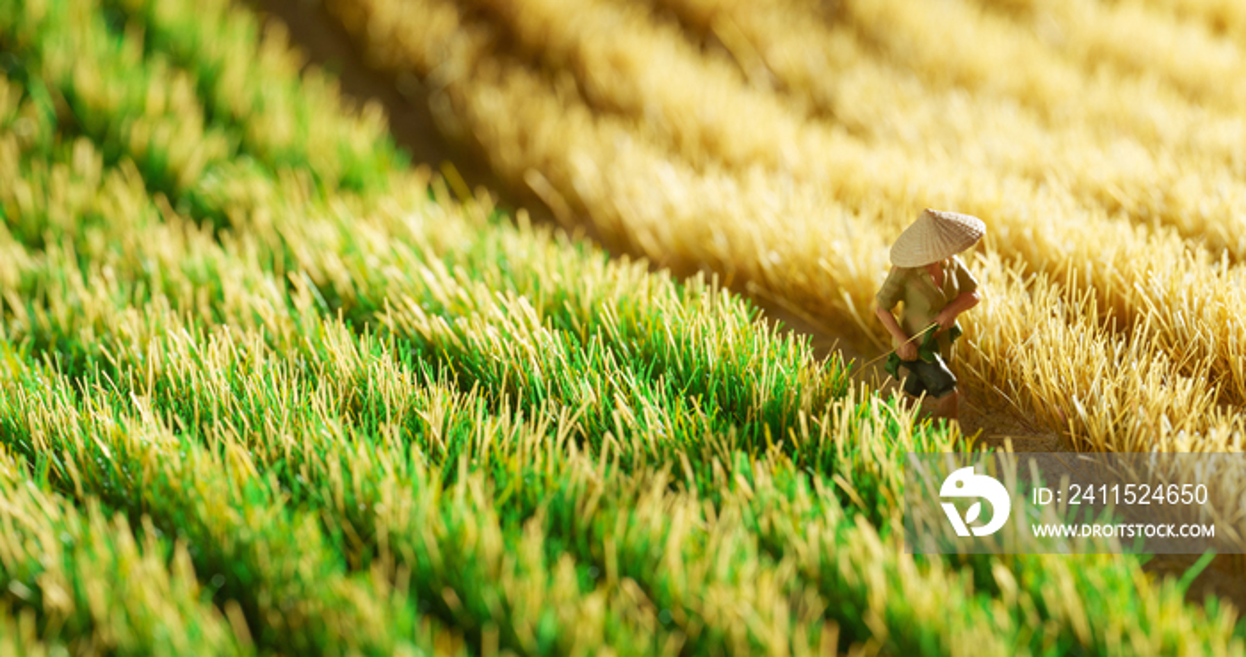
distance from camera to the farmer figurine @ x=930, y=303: 12cm
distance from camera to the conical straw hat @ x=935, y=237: 11cm
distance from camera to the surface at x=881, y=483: 11cm
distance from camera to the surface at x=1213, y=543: 11cm
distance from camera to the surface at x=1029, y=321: 13cm
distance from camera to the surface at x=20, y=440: 13cm
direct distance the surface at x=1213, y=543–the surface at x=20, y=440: 13cm
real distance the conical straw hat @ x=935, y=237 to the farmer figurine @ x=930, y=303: 1cm
